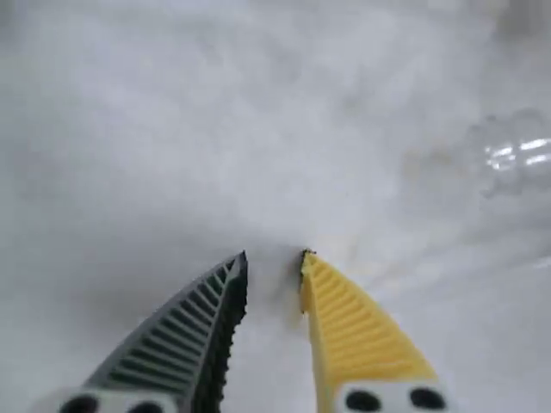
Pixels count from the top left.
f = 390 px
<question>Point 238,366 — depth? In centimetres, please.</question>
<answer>15.1</answer>
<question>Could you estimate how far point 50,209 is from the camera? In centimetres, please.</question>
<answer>13.5</answer>
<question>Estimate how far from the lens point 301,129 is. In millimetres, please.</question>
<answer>130</answer>
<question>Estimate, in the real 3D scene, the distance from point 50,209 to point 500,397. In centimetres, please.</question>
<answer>18.2</answer>
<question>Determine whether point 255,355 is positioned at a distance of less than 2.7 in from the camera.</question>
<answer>no</answer>
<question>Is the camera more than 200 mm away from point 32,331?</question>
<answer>no</answer>
